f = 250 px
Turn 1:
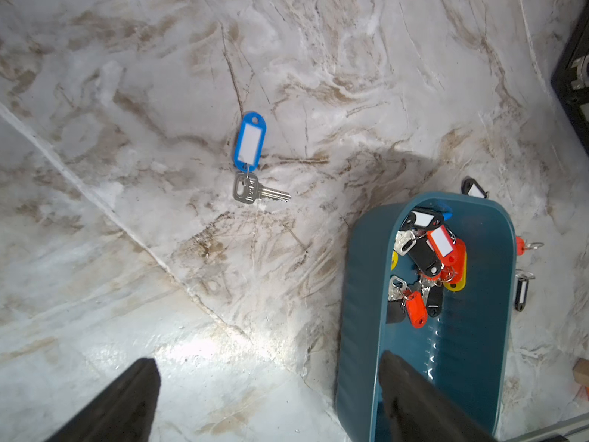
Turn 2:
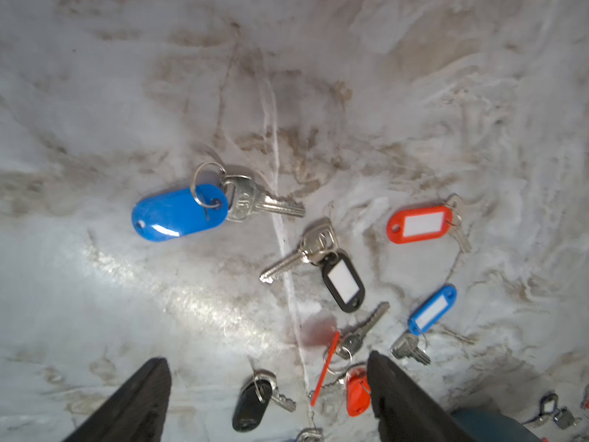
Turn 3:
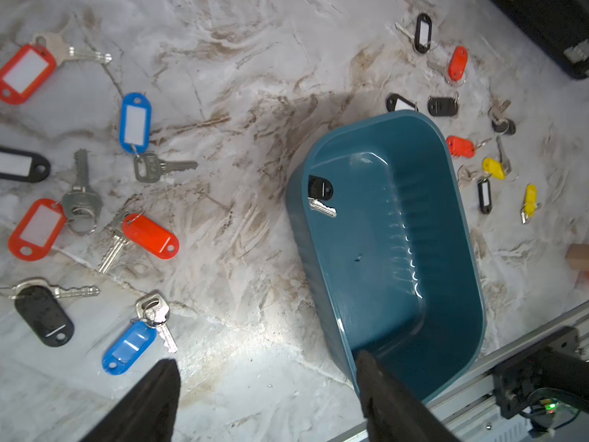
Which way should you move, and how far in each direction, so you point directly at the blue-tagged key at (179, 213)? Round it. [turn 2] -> To center the blue-tagged key at (179, 213) on the tool axis, the gripper moves 0.04 meters to the left and 0.04 meters up.
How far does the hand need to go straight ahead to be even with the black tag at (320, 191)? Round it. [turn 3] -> The remaining forward travel before the fingers are even with the black tag at (320, 191) is 0.19 meters.
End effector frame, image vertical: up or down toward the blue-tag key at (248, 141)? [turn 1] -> To aim directly at the blue-tag key at (248, 141), the end effector must shift, in its own camera frame, up.
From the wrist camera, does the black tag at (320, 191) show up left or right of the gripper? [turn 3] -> Aligning the TCP with the black tag at (320, 191) requires a shift to the right.
